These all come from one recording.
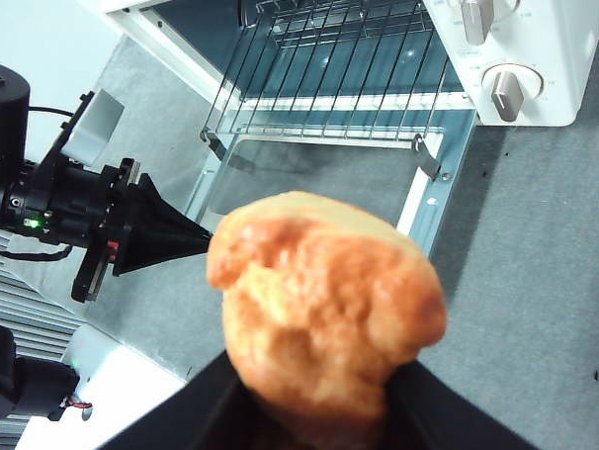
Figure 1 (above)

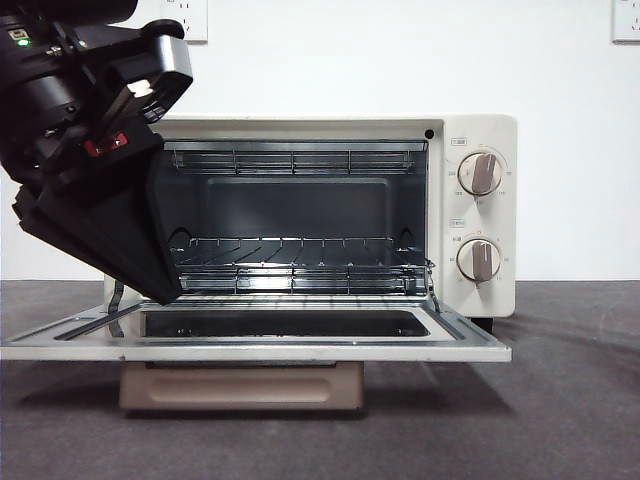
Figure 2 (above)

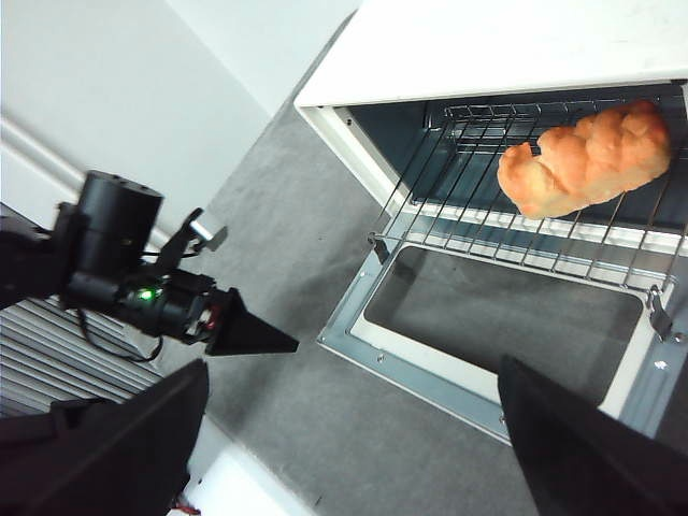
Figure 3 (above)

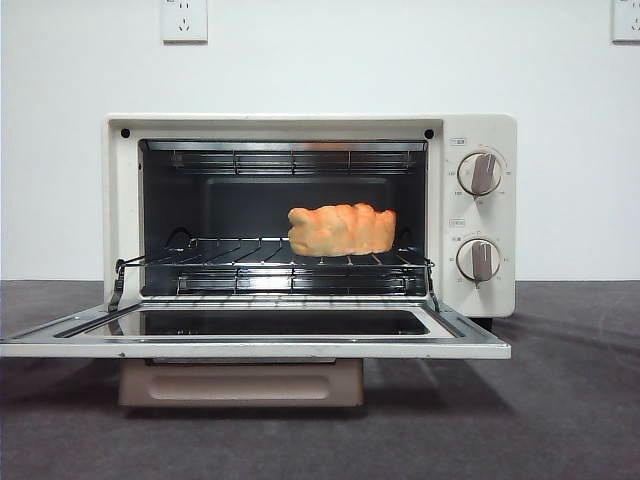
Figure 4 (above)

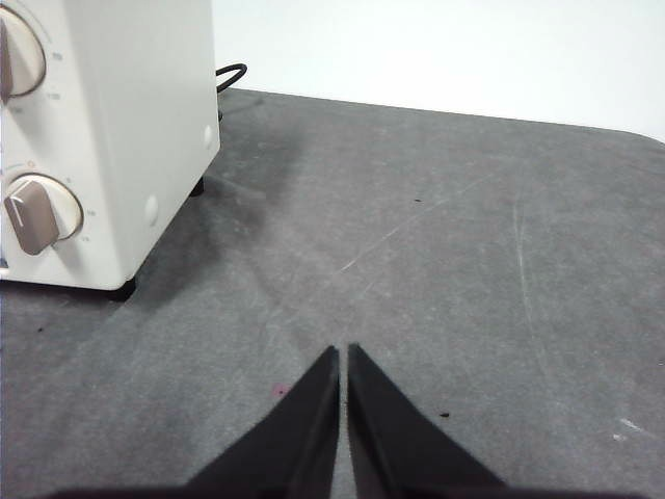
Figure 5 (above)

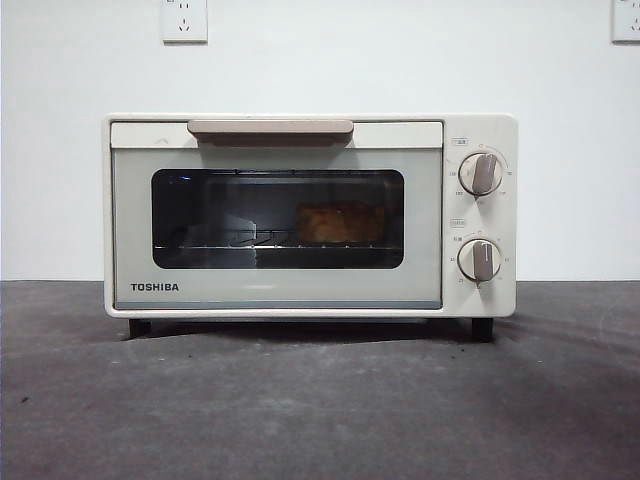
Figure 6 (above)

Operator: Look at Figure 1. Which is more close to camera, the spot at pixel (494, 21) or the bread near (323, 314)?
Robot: bread near (323, 314)
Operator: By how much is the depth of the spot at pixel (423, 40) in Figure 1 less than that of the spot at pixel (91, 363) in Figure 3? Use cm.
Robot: 105.6
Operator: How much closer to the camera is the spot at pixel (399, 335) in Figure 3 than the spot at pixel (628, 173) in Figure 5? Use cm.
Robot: 9.3
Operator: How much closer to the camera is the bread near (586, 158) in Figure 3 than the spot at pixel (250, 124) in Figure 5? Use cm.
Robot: 26.7
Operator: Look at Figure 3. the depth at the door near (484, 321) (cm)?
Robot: 43.2
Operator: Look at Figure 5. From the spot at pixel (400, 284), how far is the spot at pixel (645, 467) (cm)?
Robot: 17.4
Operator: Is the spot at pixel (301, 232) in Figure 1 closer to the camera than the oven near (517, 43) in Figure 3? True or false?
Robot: True
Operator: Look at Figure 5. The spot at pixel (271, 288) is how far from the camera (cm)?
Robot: 32.2
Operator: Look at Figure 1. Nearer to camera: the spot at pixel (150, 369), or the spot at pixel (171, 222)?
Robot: spot at pixel (171, 222)
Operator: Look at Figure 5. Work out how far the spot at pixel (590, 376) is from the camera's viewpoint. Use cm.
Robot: 28.4
